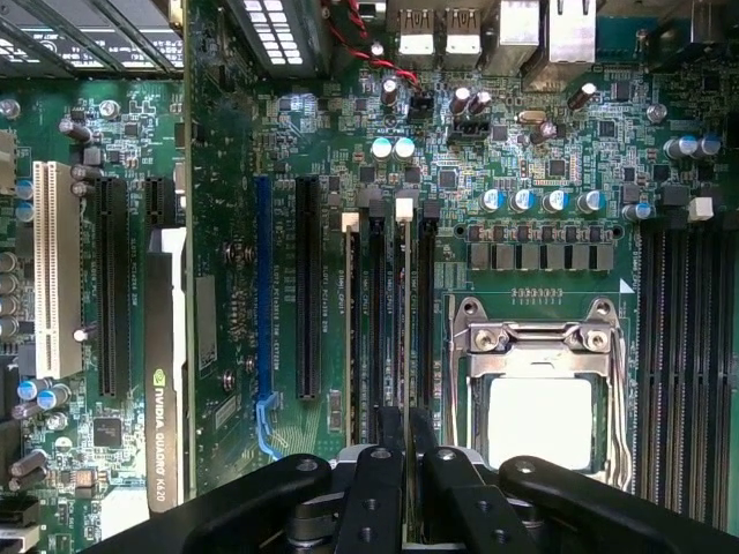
1. Need the farther of the CPU socket seen at x=539, y=398 and the green motherboard seen at x=232, y=290 from the camera.
the CPU socket
2. How far are the CPU socket seen at x=539, y=398 and pixel x=113, y=255 from each other, in millimetres? No need to be exact. Spell it out.
one hundred eighty-five millimetres
3. Judge whether pixel x=696, y=478 lies more than 340 millimetres away from the camera.
no
4. How long would a straight line from pixel x=685, y=17 to the green motherboard seen at x=232, y=290 be, in millimetres? No need to be exact. Spell it out.
one hundred ninety-two millimetres
5. What is the true 3D distance from pixel x=651, y=31 to pixel x=310, y=274, in millimetres? No need to be exact. Spell it out.
one hundred sixty-nine millimetres
